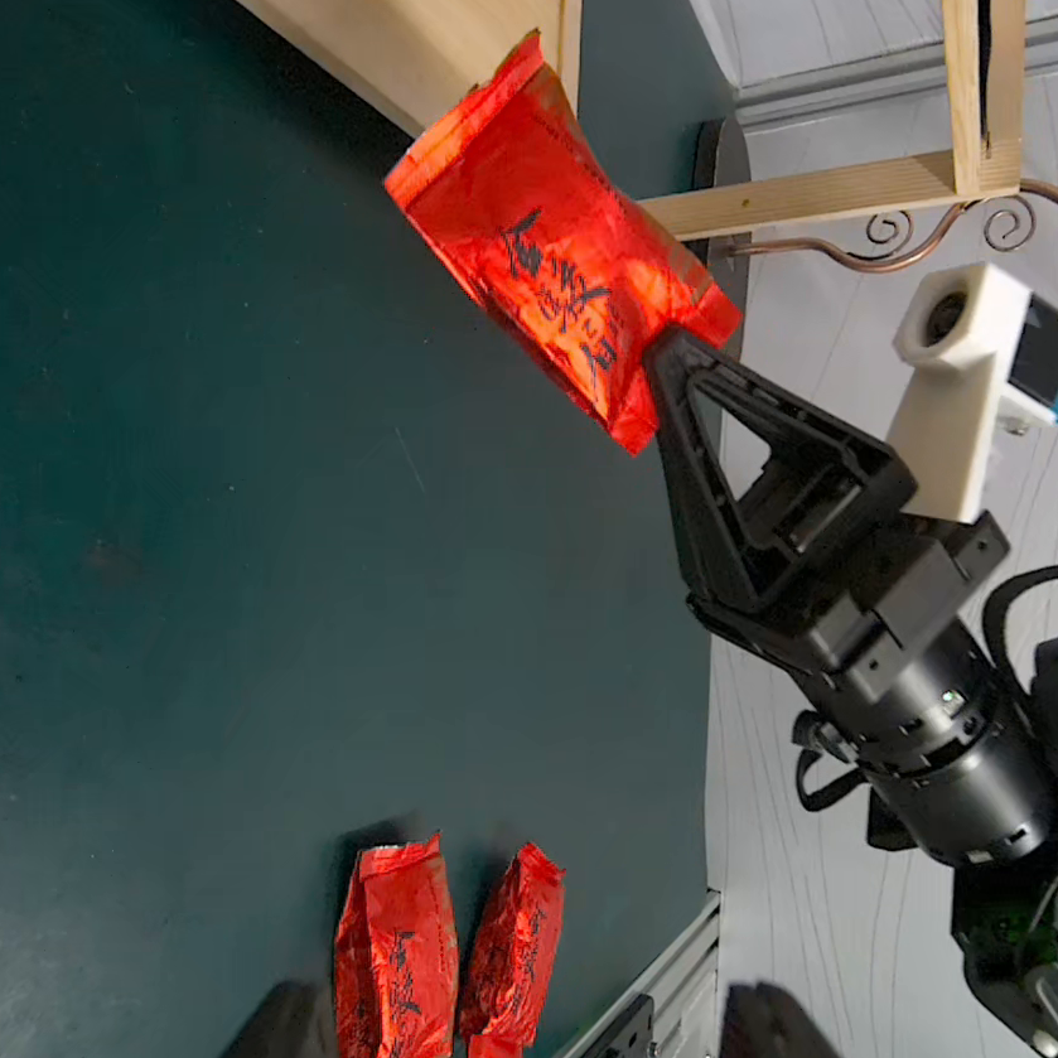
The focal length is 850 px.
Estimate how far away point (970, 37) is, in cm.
25.4
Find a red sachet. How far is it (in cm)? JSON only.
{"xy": [559, 255], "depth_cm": 22.4}
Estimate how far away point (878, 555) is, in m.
0.245
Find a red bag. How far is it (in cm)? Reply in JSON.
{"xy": [516, 938], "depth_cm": 40.8}
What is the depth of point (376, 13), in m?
0.301
